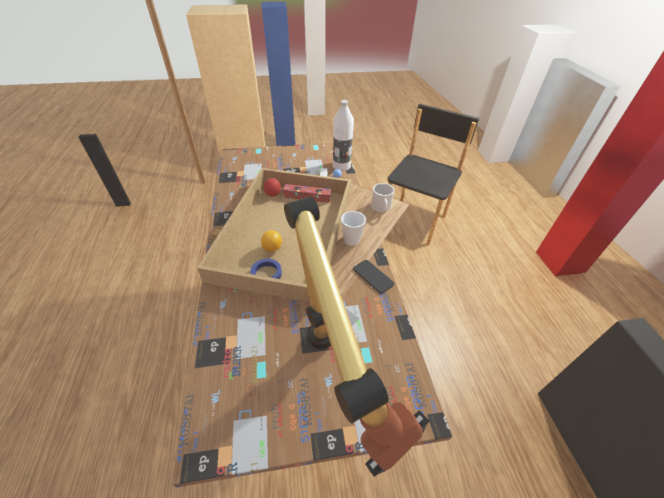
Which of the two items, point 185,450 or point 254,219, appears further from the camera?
point 254,219

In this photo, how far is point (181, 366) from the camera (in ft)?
6.262

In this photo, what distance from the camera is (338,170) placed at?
1.568 meters

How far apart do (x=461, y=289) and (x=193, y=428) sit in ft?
6.342

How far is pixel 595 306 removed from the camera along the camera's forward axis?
224.6cm

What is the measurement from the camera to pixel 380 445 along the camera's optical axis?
0.607 meters

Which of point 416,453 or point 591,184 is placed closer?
point 416,453

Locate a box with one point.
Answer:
[305,192]

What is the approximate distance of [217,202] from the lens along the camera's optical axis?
1448mm

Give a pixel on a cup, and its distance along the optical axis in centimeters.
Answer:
(353,232), 122.2 centimeters

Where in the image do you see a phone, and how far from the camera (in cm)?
(373, 276), 116.7 cm

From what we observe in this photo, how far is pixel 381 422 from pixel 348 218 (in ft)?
2.680

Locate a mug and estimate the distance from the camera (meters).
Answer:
[382,201], 1.384 meters

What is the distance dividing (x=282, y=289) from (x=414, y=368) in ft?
1.492

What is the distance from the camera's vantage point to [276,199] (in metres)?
1.467

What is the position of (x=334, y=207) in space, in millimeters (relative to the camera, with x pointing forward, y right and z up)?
(1434, 12, 172)

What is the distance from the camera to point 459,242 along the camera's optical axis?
2.647m

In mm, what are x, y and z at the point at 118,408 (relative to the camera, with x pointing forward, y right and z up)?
(1745, -1089, -814)

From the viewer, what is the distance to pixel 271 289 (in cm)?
109.1

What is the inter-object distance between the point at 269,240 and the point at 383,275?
414 millimetres

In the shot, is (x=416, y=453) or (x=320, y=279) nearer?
(x=320, y=279)
